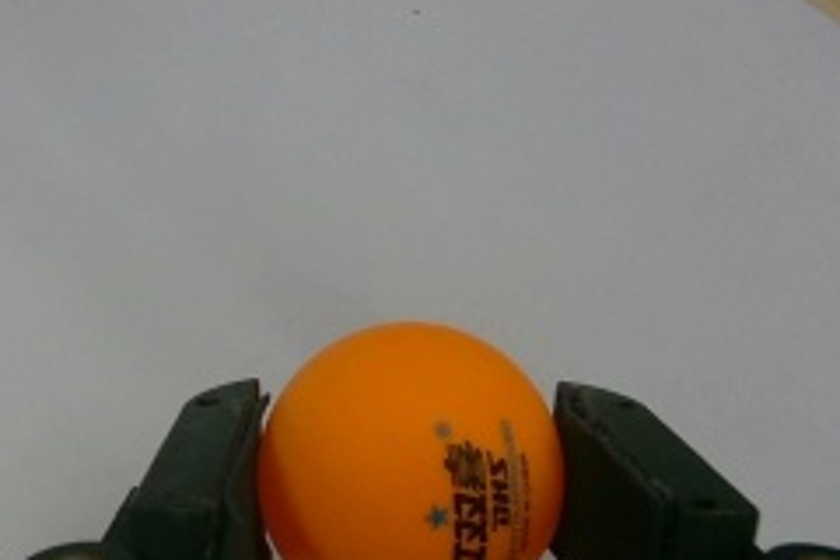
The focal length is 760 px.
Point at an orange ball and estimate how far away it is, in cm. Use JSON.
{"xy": [411, 456], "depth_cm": 7.8}
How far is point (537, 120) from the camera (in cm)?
20.3
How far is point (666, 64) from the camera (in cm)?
22.0
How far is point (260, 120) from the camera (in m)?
0.189
